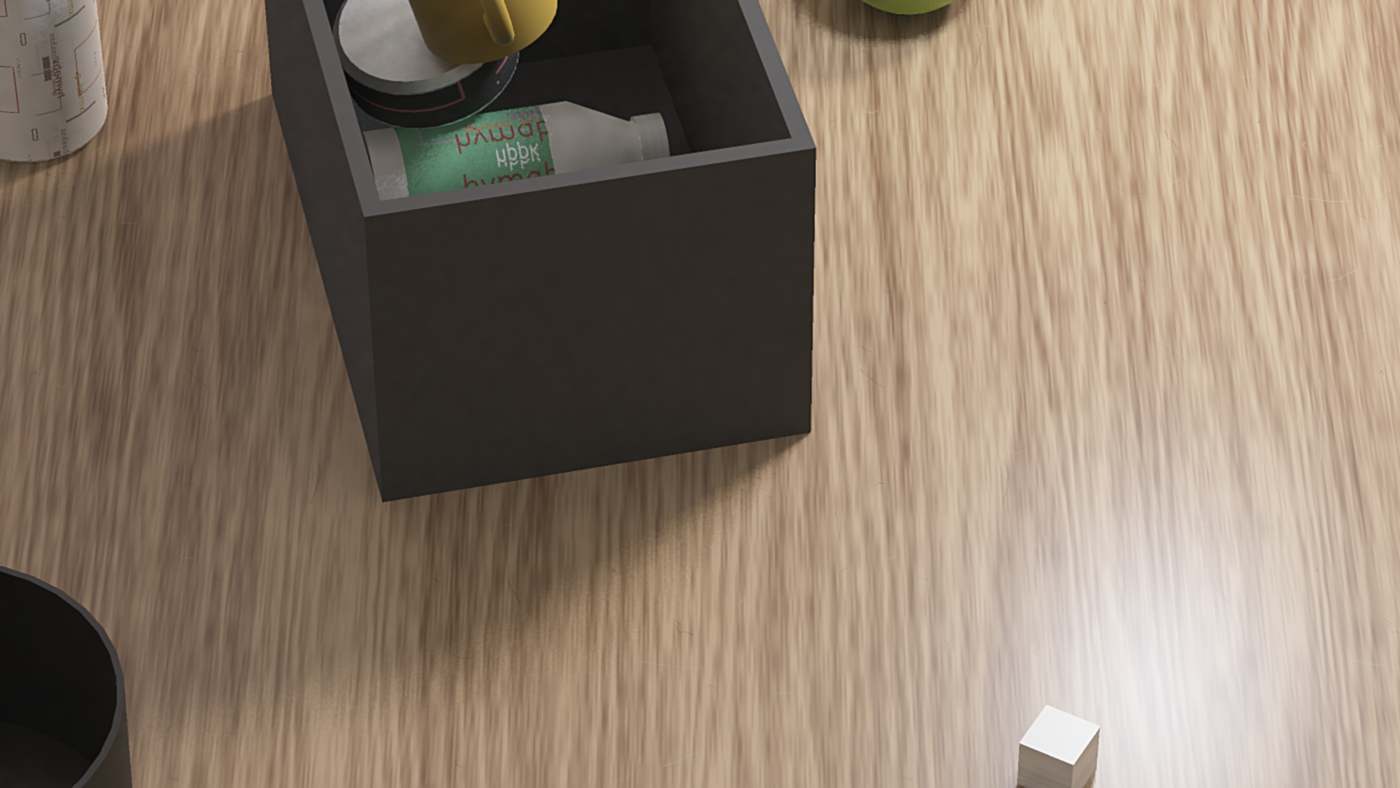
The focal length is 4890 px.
From where this photo was taken, how far away is the cube at <1058, 751>? 2.06 m
So how far is the cube at <1058, 751> from the can at <409, 69>? 0.48 m
How far away from the viewer does the can at <409, 69> sit? 2.29 m
